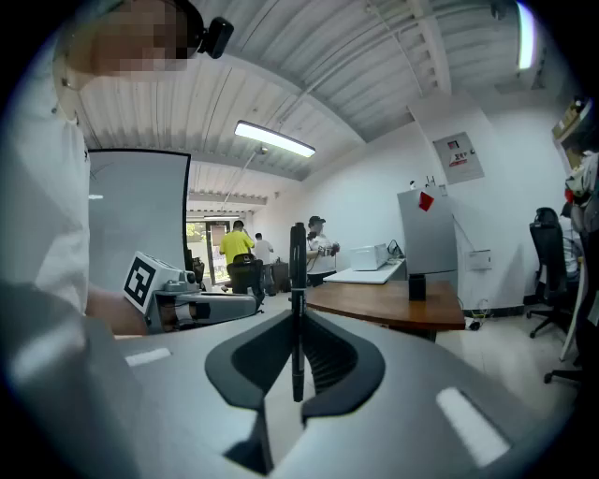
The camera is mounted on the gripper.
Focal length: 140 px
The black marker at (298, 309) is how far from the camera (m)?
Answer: 0.10 m
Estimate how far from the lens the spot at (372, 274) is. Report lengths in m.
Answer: 1.23 m
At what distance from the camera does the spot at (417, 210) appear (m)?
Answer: 1.15 m
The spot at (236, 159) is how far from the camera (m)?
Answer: 2.33 m
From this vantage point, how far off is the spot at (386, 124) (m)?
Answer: 1.74 m
